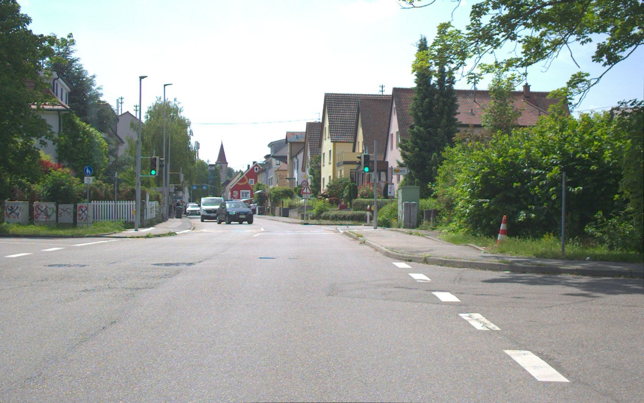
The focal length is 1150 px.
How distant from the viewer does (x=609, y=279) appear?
19174mm

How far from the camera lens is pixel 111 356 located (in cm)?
1004

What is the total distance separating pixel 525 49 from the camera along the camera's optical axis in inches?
937

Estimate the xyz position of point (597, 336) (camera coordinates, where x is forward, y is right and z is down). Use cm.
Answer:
(1198, 289, 144)

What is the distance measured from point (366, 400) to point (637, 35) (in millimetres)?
17823

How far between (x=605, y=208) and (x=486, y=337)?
1752cm

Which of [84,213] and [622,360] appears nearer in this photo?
[622,360]

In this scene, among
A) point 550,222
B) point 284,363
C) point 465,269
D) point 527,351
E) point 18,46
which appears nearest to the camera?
point 284,363

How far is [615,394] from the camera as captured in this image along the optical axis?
8729mm

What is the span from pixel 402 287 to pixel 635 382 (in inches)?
333

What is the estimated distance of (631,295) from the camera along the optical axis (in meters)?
16.6

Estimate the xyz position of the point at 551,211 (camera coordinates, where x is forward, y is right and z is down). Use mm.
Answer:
(28774, 5792, 345)

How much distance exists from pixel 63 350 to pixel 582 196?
65.2ft

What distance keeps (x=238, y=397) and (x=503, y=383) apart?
7.24 feet

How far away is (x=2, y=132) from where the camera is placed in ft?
139

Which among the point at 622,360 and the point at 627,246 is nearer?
the point at 622,360

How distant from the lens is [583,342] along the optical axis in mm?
11505

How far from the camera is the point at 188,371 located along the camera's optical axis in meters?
9.37

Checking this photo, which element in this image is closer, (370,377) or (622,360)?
(370,377)

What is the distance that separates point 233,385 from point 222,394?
0.42m

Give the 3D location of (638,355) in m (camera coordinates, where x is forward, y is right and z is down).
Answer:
(10.77, 2.98, 1.47)

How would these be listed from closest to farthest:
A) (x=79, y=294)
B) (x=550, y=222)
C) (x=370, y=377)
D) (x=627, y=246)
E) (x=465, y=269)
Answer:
1. (x=370, y=377)
2. (x=79, y=294)
3. (x=465, y=269)
4. (x=627, y=246)
5. (x=550, y=222)

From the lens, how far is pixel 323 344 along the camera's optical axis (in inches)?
441
